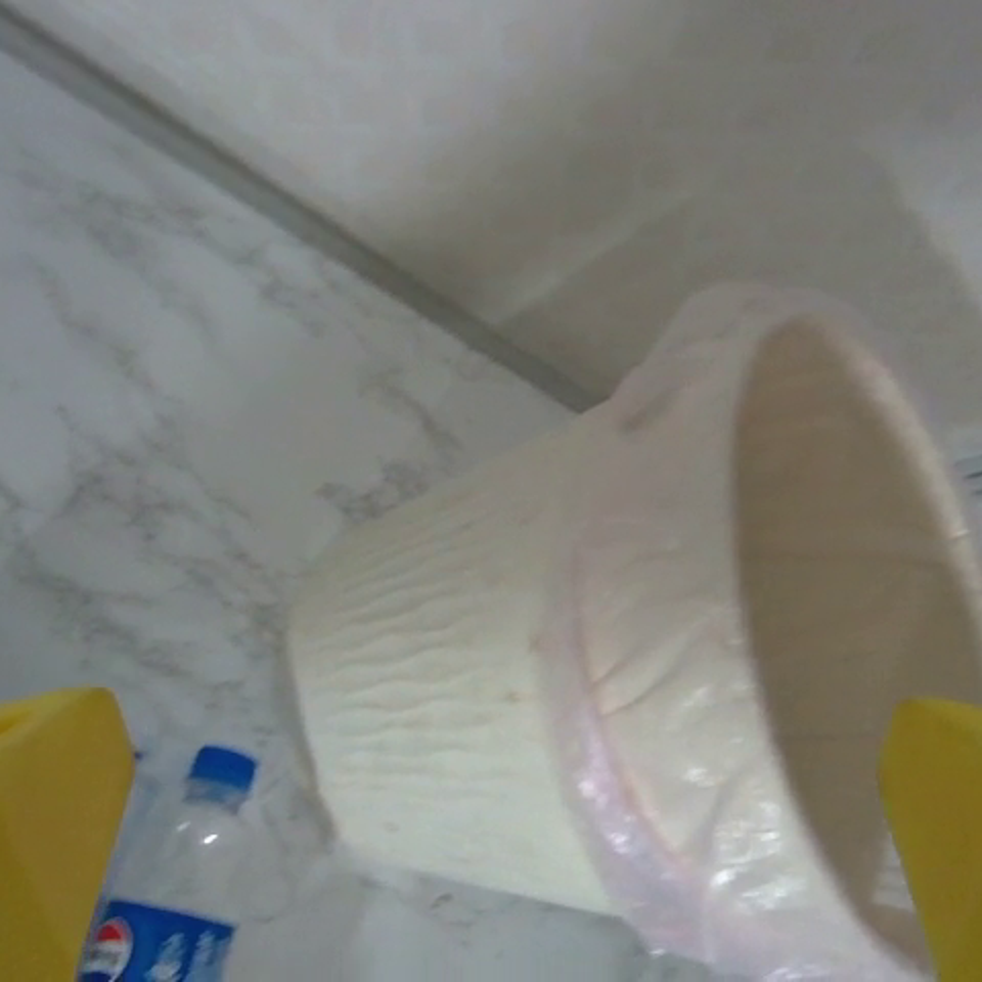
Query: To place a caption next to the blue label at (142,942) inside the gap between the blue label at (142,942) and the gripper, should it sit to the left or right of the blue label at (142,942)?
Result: Right.
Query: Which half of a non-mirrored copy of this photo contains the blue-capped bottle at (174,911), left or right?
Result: Left.
